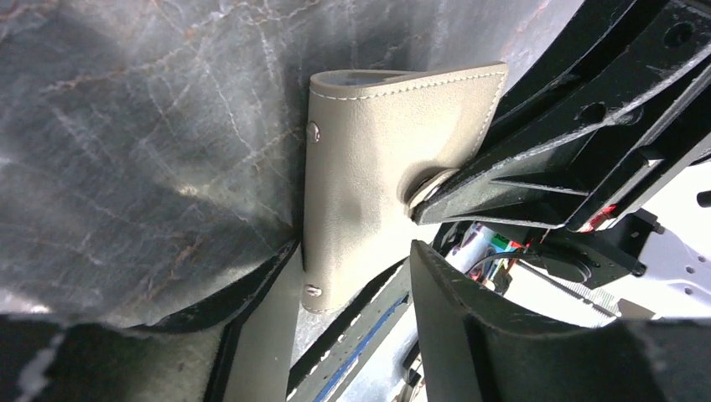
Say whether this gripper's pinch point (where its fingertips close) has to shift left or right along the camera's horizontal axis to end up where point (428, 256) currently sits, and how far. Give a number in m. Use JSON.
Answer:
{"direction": "right", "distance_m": 0.024}

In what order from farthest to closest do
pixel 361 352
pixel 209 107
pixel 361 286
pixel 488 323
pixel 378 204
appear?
pixel 361 352 → pixel 361 286 → pixel 378 204 → pixel 209 107 → pixel 488 323

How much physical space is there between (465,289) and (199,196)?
76mm

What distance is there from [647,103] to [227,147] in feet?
0.497

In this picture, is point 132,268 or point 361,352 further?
point 361,352

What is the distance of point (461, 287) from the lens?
93mm

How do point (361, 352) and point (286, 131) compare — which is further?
point (361, 352)

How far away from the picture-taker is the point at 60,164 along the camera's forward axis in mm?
70

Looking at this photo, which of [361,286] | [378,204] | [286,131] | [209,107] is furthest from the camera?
[361,286]

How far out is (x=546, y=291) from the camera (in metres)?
4.000

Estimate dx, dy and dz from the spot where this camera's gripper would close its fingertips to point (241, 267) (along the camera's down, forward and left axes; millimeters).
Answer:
(5, -17, 41)

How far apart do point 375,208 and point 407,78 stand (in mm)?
52

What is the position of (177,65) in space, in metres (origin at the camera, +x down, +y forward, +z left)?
(-0.030, 0.079, 0.040)

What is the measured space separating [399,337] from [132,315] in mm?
388

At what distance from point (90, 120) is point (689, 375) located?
9.5 centimetres

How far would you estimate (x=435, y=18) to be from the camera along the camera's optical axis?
0.506 ft

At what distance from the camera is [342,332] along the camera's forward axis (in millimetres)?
268

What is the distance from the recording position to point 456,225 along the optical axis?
353mm

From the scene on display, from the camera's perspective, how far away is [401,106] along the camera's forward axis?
11.6 cm

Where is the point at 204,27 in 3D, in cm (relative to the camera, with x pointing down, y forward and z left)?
(-3.9, 7.9, 3.4)

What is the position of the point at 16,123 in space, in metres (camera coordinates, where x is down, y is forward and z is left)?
(-0.014, 0.062, 0.059)

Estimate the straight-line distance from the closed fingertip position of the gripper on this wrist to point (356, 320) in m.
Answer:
0.147

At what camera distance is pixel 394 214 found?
15.6 cm

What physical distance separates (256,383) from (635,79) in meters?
0.153

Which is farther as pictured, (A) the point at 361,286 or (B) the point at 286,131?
(A) the point at 361,286

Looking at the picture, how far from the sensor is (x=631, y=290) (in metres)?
0.313

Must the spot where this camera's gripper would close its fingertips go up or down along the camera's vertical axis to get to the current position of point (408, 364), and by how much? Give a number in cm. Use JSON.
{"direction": "down", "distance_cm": 23.2}
